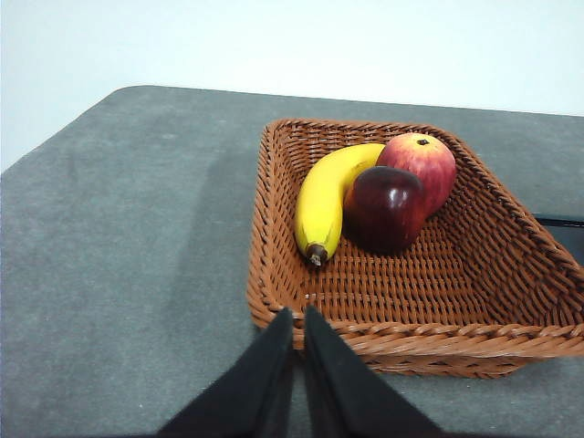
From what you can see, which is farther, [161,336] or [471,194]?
[471,194]

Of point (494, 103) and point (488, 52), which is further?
point (494, 103)

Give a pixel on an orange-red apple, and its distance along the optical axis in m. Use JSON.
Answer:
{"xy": [422, 164], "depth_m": 0.339}

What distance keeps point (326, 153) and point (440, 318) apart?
0.714 ft

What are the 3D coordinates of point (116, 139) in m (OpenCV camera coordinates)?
(-0.224, -0.098, 0.511)

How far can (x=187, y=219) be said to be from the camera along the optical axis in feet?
1.221

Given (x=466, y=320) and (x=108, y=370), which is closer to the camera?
(x=108, y=370)

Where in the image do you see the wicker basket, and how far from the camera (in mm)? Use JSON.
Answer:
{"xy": [275, 229], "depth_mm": 267}

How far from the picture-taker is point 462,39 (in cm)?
66.3

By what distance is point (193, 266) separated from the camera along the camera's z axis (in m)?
0.319

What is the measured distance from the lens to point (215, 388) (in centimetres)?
8.0

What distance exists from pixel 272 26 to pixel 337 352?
658 mm

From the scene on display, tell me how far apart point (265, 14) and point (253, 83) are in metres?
0.110

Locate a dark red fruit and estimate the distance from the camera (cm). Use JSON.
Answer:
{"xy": [385, 208], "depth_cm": 30.4}

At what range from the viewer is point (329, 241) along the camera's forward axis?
294 millimetres

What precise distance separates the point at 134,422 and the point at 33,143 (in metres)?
0.697

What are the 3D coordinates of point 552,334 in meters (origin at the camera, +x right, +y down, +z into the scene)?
(0.122, 0.055, 0.200)

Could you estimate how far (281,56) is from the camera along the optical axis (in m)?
0.682

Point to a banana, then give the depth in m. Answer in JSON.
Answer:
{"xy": [324, 195], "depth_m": 0.326}

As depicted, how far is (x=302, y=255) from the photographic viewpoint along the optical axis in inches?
12.31

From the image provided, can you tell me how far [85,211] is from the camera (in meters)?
0.373
